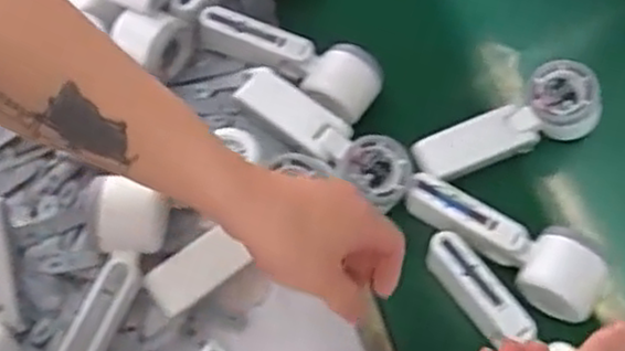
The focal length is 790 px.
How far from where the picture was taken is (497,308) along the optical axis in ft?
1.97

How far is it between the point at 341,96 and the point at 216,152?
23.9 cm

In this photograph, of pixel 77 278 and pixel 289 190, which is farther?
pixel 77 278

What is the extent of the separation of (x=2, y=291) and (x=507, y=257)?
1.273 feet

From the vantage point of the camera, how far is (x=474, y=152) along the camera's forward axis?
68.8 cm

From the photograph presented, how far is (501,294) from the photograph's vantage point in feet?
1.97

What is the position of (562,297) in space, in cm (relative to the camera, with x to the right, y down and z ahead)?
(18.8, 9.1, 60.2)

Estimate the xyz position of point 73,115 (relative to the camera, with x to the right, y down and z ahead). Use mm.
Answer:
(-131, -33, 434)

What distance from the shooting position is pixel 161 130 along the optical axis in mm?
453

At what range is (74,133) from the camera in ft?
1.45

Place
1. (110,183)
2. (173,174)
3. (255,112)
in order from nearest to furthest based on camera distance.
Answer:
1. (173,174)
2. (110,183)
3. (255,112)

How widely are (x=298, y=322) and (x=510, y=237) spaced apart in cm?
17.8

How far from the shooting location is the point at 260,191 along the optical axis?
1.518ft

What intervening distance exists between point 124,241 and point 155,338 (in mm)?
77

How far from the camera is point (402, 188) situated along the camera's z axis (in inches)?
25.02

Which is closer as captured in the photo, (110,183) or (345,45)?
(110,183)

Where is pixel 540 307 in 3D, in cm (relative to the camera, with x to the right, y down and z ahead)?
(17.7, 10.2, 62.3)

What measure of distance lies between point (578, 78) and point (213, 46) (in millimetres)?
321

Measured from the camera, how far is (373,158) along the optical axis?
642 mm

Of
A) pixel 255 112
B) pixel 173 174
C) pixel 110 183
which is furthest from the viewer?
pixel 255 112

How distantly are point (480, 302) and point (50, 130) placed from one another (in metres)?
0.34

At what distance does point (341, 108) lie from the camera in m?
0.68

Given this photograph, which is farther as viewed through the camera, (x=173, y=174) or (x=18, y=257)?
(x=18, y=257)
